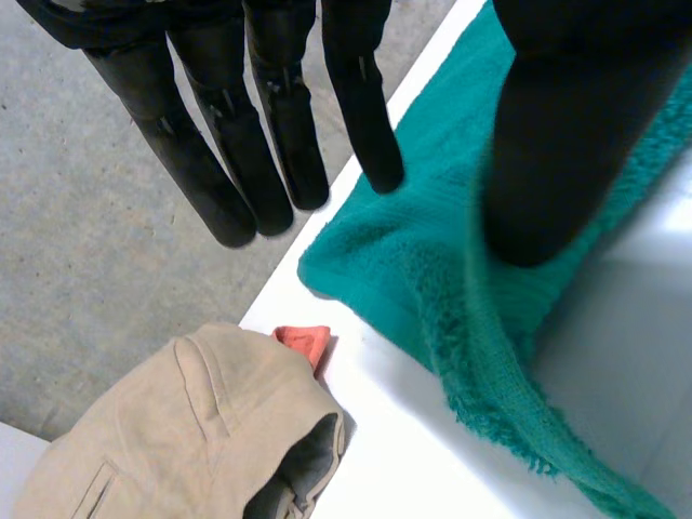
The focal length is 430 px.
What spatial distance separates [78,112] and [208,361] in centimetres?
42.3

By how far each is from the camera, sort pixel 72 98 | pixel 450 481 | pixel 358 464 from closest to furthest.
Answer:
pixel 450 481, pixel 358 464, pixel 72 98

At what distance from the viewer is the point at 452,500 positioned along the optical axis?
132mm

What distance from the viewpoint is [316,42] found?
60.6cm

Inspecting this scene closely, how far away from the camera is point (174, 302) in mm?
574

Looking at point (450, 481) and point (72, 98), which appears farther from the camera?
point (72, 98)

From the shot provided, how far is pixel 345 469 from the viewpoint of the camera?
178mm

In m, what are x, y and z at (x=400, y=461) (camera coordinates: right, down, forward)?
(0.020, 0.074, 0.157)

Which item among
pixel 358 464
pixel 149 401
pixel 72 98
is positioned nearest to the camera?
pixel 358 464

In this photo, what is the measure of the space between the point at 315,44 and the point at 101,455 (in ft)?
1.85

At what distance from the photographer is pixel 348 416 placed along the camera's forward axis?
197mm

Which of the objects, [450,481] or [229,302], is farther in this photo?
[229,302]

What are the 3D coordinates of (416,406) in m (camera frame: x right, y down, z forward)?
(0.028, 0.057, 0.168)

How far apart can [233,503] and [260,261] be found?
43.8 centimetres

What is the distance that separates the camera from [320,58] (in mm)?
610

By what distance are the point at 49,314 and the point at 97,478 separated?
37.6 centimetres

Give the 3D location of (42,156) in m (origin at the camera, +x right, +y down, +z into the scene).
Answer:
(-0.368, -0.129, 0.509)

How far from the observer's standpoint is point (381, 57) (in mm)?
640

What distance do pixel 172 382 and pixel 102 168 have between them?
38.0 centimetres

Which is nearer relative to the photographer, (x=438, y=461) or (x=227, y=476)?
(x=438, y=461)

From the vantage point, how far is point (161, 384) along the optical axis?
0.896ft

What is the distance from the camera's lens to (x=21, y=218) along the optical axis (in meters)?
0.51

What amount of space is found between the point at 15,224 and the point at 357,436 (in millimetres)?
533
